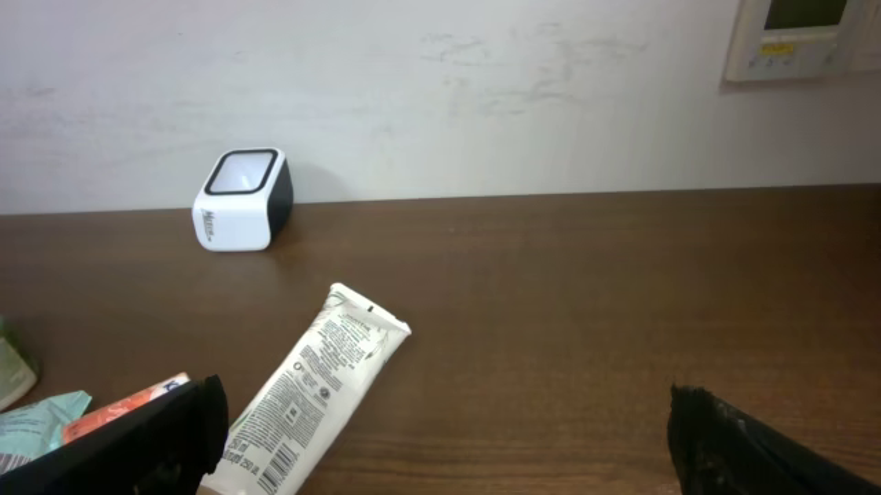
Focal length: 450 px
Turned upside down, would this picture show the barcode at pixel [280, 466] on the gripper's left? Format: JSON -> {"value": "no"}
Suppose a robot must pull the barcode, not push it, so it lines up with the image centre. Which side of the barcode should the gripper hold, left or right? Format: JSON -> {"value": "right"}
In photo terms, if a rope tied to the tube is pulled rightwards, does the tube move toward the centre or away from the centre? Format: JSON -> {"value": "toward the centre"}
